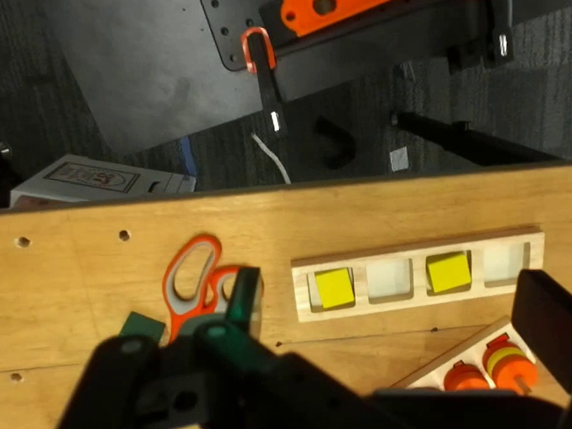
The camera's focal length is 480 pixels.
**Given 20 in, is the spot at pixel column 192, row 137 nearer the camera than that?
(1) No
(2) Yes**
1

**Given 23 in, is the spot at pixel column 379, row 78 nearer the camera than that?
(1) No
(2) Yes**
1

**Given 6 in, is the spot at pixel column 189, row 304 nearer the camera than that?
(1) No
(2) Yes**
1

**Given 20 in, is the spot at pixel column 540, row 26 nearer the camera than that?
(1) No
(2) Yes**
1

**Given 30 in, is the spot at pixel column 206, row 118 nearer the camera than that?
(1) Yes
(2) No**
1

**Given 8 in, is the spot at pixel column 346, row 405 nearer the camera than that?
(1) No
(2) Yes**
2

